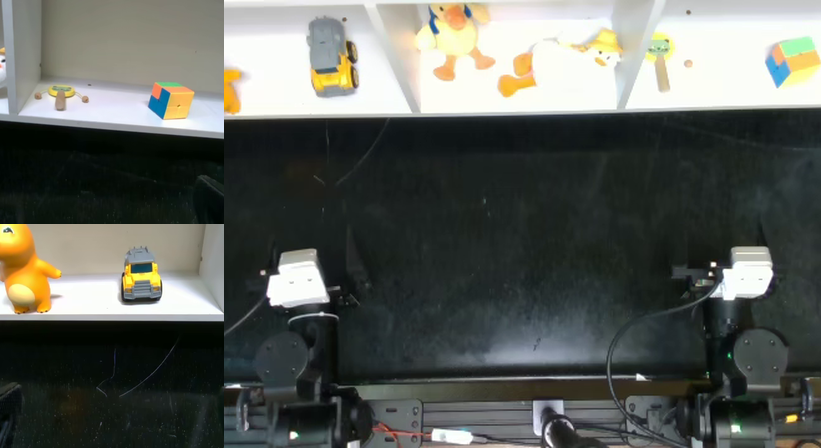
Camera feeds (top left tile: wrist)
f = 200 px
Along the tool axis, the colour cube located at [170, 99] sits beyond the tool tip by 25 cm.
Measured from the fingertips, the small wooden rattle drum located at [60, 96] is 30 cm away.
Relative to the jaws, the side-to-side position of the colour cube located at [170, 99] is 12 cm right.
